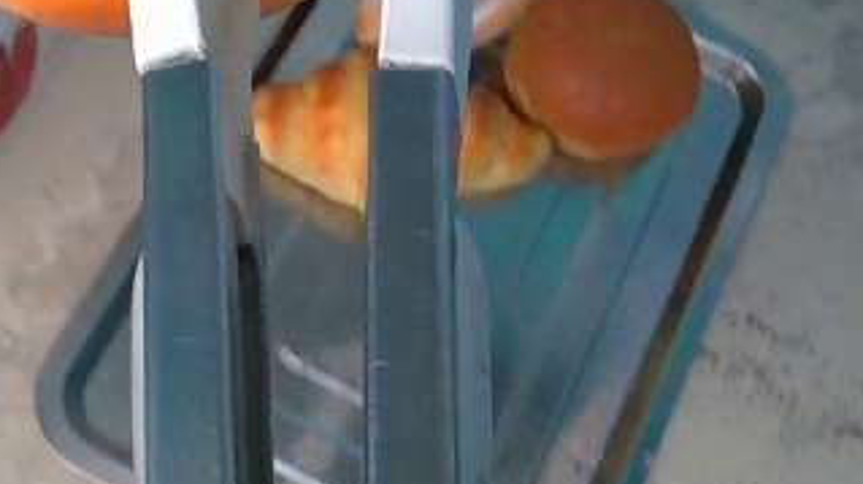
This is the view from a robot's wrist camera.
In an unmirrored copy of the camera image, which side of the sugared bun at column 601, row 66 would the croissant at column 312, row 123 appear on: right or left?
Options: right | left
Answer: left
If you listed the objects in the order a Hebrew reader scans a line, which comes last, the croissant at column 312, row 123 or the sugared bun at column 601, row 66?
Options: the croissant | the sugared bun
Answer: the croissant
